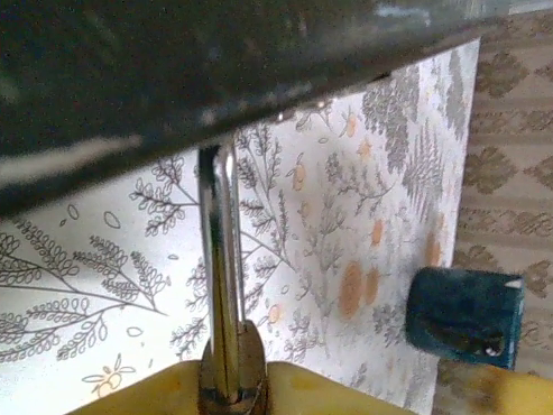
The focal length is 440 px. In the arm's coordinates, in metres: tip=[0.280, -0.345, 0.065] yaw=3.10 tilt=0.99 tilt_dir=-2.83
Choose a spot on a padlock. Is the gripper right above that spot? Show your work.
Padlock: pixel (231, 405)
Going straight down, the gripper lands at: (88, 327)
Offset right in the image ≈ -0.015 m, after correcting for the viewing angle (in raw pixels, the point is right of the landing spot)
Offset up in the image ≈ 0.005 m, after correcting for the viewing angle (in raw pixels, the point is below the landing spot)
Image right, in the arm's axes = (cos(yaw), sin(yaw)) = (cos(3.10), sin(3.10)) = (-0.999, 0.042)
Image up, in the arm's axes = (-sin(yaw), cos(yaw)) = (-0.042, -0.999)
Move = offset right × image right + offset up × image up = -0.015 × (-0.999, 0.042) + 0.005 × (-0.042, -0.999) = (0.015, -0.006) m
Target = tip + move = (0.280, -0.345) + (0.015, -0.006) = (0.295, -0.351) m
Distance to move = √(0.015² + (-0.006)²) = 0.016 m
Lined up (within 0.02 m)? 0.016 < 0.02, so yes
